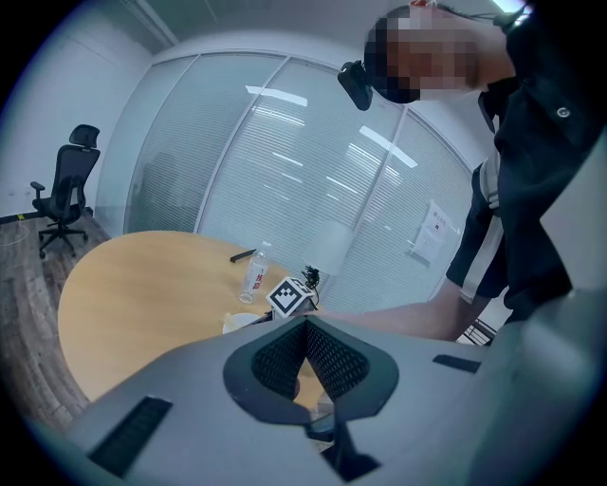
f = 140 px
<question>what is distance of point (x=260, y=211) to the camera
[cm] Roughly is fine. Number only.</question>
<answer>96</answer>
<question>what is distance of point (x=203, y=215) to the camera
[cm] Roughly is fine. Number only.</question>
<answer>95</answer>
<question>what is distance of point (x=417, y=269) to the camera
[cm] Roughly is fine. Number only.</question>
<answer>107</answer>
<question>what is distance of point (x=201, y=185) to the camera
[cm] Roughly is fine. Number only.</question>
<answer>92</answer>
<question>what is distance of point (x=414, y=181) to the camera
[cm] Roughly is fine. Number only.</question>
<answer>94</answer>
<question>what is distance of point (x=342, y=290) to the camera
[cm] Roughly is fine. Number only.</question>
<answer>107</answer>
